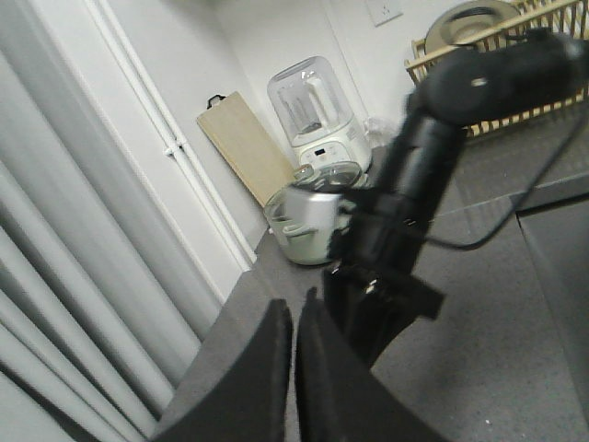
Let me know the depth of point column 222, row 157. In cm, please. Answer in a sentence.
The camera sees point column 222, row 157 at a depth of 118.3 centimeters.
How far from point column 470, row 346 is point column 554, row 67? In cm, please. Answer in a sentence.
The real-world distance between point column 554, row 67 and point column 470, row 346 is approximately 39.0 centimeters.
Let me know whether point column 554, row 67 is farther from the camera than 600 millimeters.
nope
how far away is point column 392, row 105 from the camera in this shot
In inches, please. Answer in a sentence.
The distance between the lens and point column 392, row 105 is 55.5 inches.
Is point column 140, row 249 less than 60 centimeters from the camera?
nope
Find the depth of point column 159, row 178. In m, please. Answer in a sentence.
Point column 159, row 178 sits 0.955 meters from the camera.
